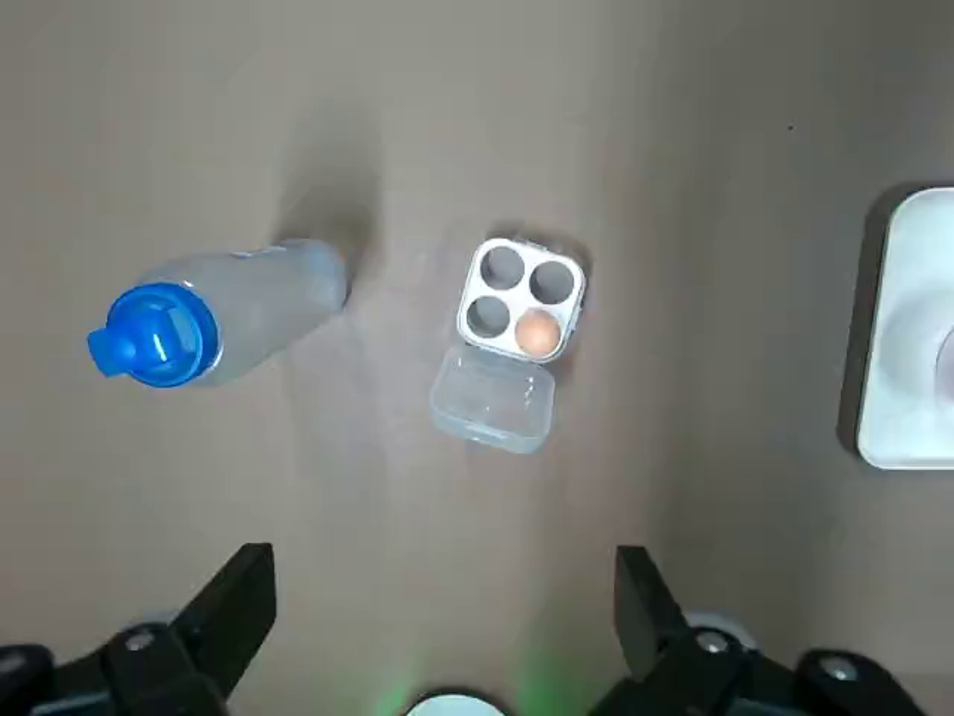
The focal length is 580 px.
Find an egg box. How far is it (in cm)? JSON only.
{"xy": [492, 394], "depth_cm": 51.1}
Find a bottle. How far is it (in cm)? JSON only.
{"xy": [203, 316], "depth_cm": 34.5}
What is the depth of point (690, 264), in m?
0.539
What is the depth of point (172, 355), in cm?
33.5
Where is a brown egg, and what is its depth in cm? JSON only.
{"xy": [538, 328], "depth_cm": 51.5}
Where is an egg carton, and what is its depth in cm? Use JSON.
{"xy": [517, 276], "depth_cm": 53.3}
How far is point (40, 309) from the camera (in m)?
0.597
